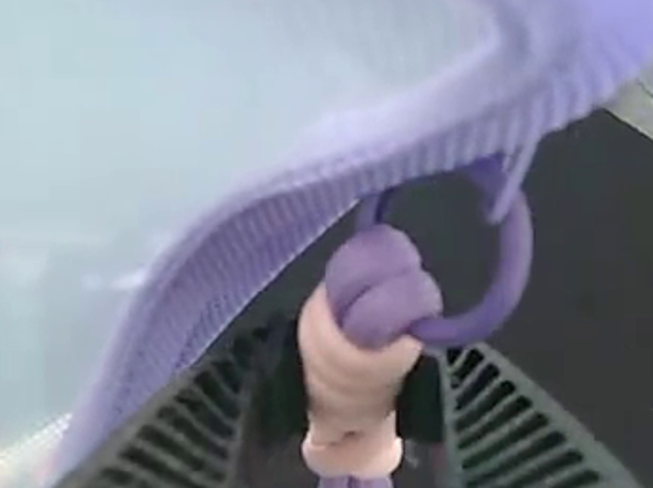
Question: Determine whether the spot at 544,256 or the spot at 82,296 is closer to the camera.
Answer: spot at 82,296

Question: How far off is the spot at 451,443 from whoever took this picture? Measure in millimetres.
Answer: 106

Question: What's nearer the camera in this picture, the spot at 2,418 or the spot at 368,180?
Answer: spot at 368,180

